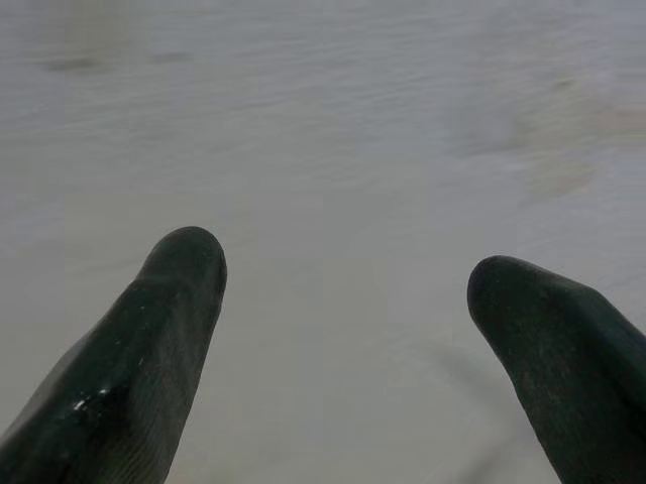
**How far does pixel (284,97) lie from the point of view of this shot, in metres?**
0.13 metres, roughly.

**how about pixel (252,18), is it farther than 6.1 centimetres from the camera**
yep

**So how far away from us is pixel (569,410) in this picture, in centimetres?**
It's 7 centimetres away.

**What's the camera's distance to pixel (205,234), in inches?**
It's 4 inches away.

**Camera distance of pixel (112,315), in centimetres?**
Around 6 centimetres.

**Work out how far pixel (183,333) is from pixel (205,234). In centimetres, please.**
Around 3 centimetres, point to point.

